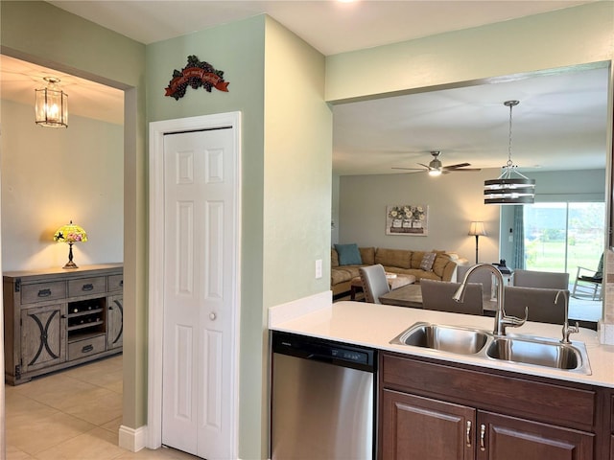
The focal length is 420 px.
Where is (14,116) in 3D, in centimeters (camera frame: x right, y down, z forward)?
(-275, -107, 392)

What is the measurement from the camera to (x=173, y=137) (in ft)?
8.36

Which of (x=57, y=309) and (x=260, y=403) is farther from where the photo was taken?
(x=57, y=309)

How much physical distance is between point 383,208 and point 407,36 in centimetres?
659

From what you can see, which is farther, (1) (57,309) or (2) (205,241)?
(1) (57,309)

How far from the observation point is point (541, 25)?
2172 mm

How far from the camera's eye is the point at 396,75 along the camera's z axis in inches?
99.9

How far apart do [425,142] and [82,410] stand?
469cm

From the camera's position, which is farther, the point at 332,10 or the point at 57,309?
the point at 57,309

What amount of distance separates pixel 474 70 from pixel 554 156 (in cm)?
499

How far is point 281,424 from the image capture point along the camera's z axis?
2.27 metres

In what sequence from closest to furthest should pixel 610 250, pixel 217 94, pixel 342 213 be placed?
1. pixel 610 250
2. pixel 217 94
3. pixel 342 213

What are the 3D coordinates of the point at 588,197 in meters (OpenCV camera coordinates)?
(5.18, -0.59, 7.67)

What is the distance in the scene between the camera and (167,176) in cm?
257

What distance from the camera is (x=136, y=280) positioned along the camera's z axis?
8.61 ft

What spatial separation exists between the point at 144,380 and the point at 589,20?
3214mm

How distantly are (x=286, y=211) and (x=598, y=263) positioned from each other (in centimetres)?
770

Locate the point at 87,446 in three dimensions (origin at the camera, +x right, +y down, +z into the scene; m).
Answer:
(-1.40, 1.38, 2.65)

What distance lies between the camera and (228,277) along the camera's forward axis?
235cm

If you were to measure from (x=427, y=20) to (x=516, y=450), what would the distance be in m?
2.13

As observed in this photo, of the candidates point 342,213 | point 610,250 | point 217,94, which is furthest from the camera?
point 342,213

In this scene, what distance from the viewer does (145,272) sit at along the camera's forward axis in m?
2.66

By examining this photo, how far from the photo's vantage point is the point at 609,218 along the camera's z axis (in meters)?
1.84
